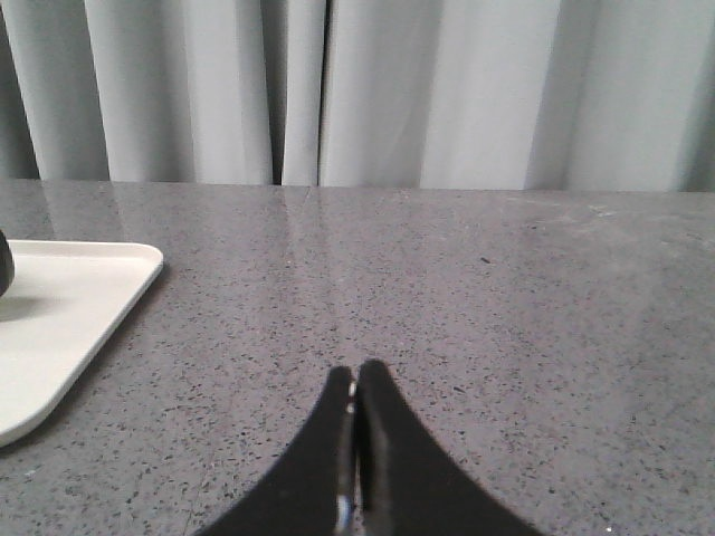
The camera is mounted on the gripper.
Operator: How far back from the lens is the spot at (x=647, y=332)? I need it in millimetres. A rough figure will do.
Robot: 362 mm
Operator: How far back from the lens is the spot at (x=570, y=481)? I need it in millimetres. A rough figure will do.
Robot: 247 mm
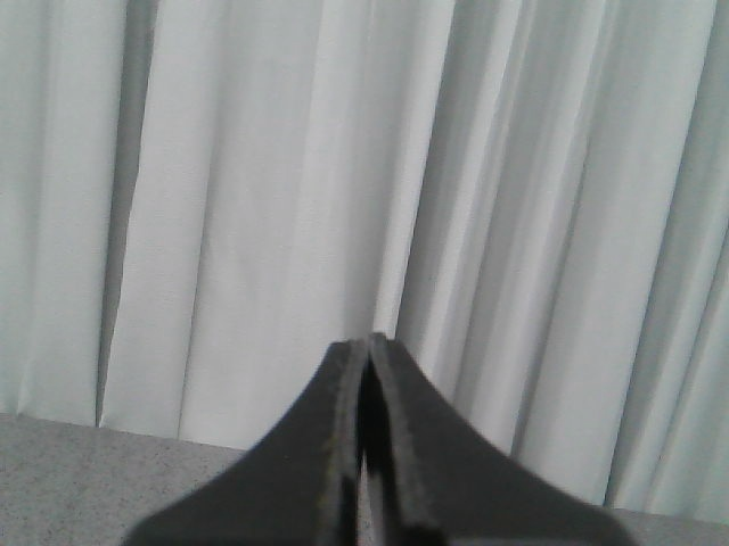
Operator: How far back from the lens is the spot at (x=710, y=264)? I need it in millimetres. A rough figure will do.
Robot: 719 mm
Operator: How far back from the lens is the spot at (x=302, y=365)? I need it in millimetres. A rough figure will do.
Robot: 667 mm
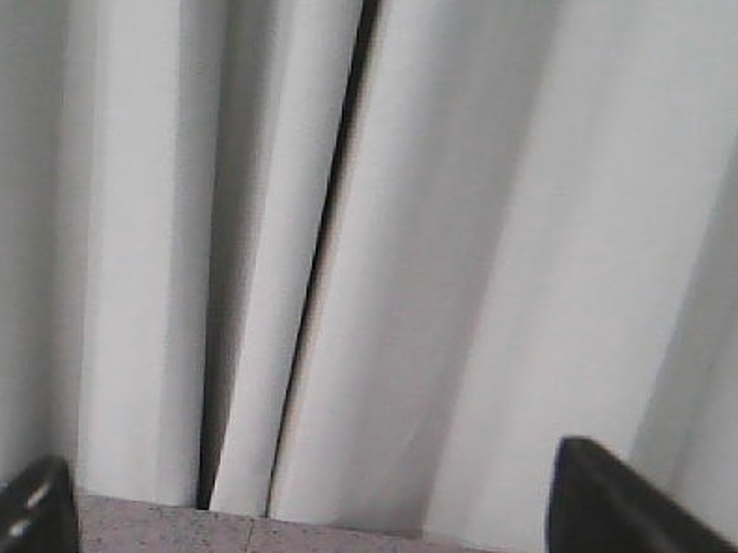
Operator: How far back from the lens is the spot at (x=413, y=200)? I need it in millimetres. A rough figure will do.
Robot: 571 mm
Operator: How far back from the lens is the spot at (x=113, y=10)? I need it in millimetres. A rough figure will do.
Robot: 529 mm
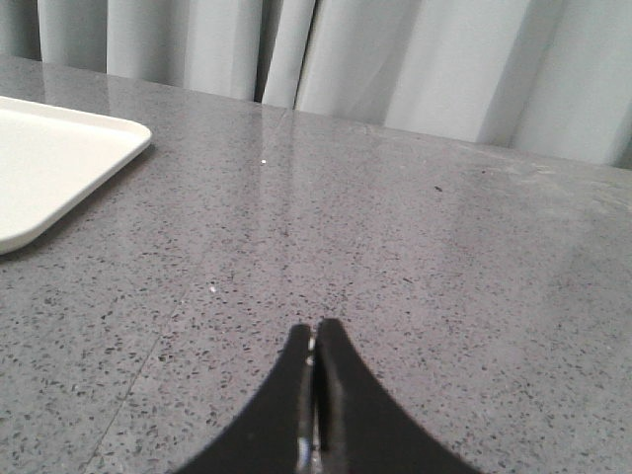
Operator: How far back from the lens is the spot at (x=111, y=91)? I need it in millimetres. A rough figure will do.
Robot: 551 mm
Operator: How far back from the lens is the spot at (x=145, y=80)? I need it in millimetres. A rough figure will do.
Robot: 630 mm
